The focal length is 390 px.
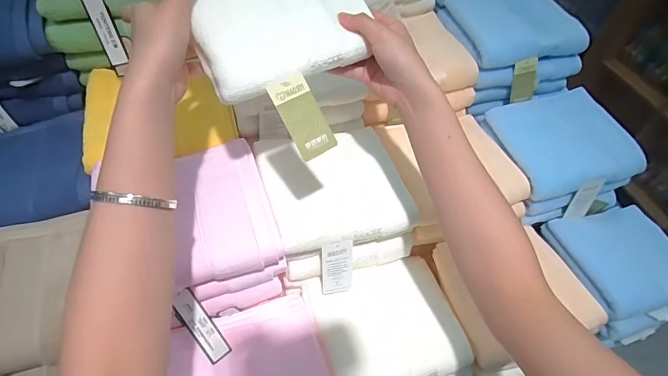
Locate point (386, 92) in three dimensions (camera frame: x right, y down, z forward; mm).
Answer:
(55, -100, 411)

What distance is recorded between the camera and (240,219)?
0.447 metres

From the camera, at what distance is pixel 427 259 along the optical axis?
22.45 inches

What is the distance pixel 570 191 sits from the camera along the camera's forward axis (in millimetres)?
569

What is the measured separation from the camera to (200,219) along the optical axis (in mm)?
444

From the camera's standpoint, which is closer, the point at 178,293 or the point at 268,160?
the point at 178,293

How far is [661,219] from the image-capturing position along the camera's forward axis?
1834 millimetres

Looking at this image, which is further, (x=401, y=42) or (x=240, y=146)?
(x=240, y=146)

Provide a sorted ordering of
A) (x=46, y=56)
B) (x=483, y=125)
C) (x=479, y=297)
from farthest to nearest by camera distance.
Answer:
(x=483, y=125), (x=46, y=56), (x=479, y=297)

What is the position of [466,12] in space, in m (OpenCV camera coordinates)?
(0.222, -0.295, 0.661)

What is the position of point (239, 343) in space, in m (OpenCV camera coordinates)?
(-0.113, 0.187, 0.472)

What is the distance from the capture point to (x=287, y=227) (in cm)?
45.9

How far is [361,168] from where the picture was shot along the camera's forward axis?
0.531 meters

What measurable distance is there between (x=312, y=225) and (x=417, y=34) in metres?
0.391

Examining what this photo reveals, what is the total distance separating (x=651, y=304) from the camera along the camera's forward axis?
0.533 m

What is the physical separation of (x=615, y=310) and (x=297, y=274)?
1.417 ft

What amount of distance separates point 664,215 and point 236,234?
211.2 cm

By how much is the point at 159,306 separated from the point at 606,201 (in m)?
0.680

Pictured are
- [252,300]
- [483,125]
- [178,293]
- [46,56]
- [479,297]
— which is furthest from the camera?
[483,125]

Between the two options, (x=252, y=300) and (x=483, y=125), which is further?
(x=483, y=125)

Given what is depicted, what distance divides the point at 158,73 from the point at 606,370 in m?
0.398

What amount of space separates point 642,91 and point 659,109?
0.122 m

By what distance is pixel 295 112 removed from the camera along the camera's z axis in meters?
0.366
